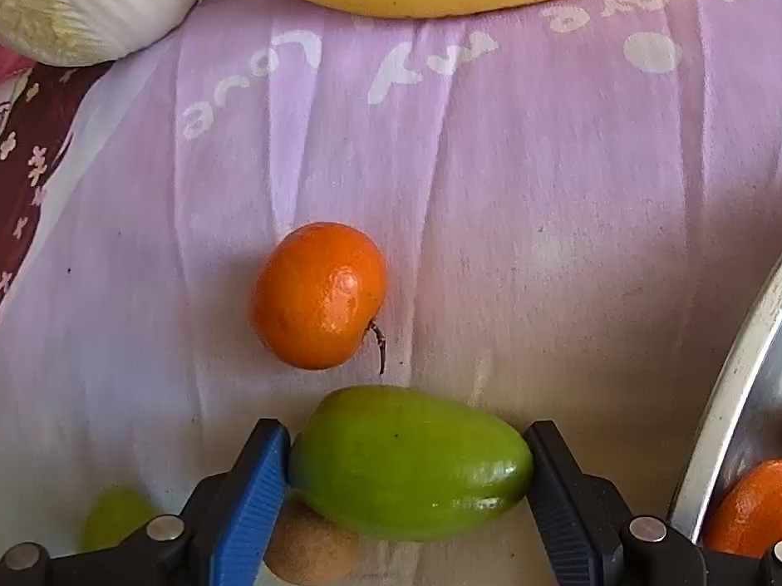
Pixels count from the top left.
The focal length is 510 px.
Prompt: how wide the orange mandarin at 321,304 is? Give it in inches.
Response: about 1.2 inches

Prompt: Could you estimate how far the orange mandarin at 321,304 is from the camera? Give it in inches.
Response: about 4.4 inches

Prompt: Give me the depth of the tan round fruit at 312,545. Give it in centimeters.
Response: about 11.2 centimeters

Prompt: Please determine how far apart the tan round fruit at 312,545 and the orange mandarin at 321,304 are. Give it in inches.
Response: about 2.3 inches

